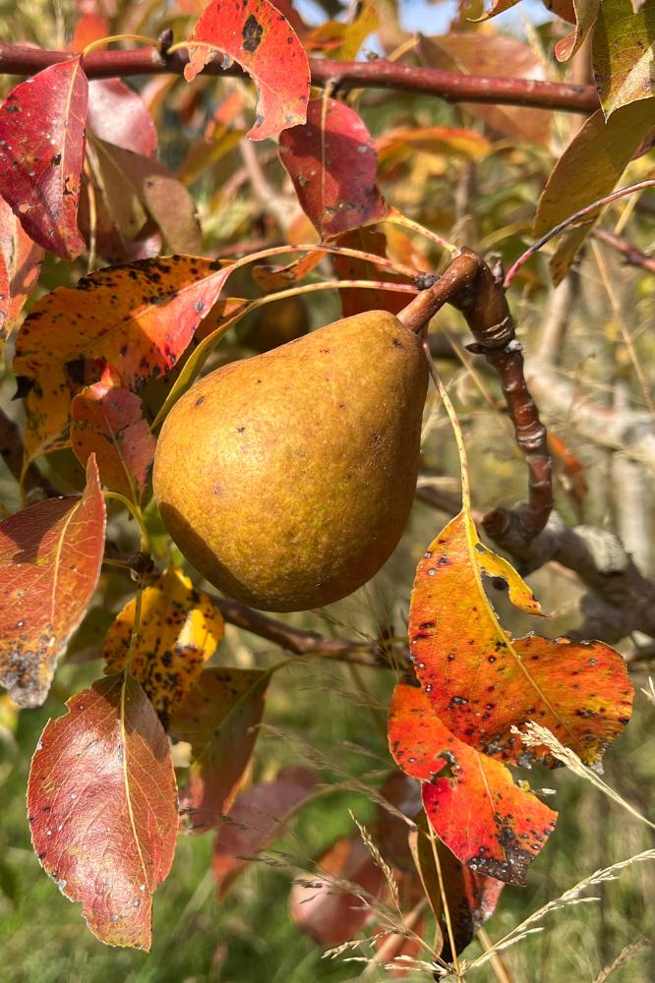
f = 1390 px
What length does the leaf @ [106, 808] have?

Approx. 7 centimeters

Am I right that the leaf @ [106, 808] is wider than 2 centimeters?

Yes

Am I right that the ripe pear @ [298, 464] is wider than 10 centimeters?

No

